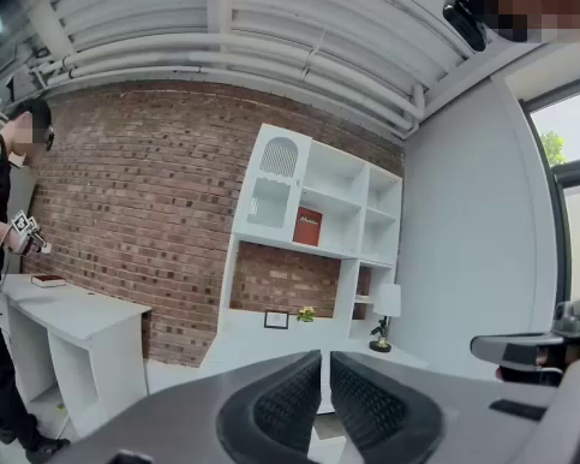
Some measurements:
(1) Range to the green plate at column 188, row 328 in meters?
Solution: I don't see a green plate.
